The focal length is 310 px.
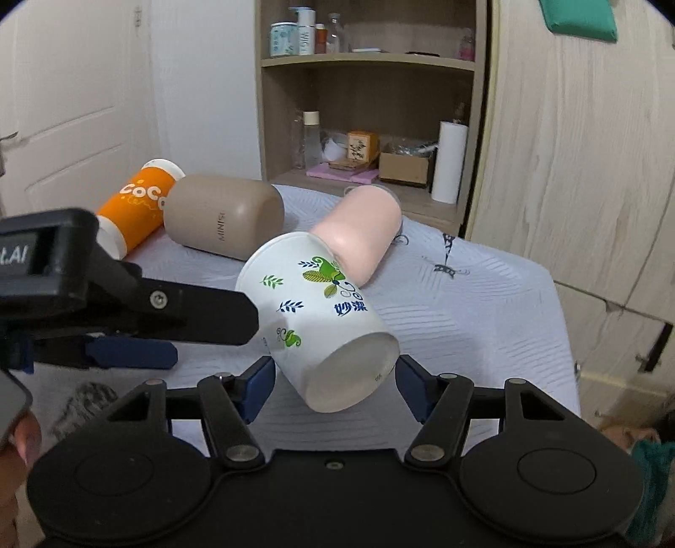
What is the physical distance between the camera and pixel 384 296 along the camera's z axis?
24.7cm

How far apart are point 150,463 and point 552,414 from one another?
9.7 cm

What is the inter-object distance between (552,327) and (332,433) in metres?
0.200

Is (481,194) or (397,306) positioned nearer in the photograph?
(397,306)

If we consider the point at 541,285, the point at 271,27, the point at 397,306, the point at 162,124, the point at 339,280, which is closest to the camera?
the point at 339,280

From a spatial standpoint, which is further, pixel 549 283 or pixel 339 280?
pixel 549 283

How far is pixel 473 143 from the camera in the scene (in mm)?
497

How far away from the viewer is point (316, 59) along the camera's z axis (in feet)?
1.705

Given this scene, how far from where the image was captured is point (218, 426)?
2.55 inches

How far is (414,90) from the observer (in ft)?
2.259

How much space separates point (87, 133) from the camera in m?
0.856

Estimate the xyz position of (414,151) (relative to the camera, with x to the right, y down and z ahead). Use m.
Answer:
(0.202, -0.348, 0.710)

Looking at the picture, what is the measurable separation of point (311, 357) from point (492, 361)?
0.142 metres

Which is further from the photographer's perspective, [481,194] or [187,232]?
[481,194]

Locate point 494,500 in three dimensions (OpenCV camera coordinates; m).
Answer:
(0.027, 0.036, 0.039)

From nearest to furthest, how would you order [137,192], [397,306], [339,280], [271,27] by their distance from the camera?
[339,280] → [397,306] → [137,192] → [271,27]

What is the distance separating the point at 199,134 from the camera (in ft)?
3.733

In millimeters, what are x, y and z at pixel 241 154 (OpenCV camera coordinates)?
(-364, -541, 1121)

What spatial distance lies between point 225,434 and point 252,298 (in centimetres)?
8.9

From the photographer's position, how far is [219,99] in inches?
39.87

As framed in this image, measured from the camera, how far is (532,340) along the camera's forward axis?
8.13 inches

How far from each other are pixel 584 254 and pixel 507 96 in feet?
1.027

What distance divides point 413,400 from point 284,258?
8.5 cm
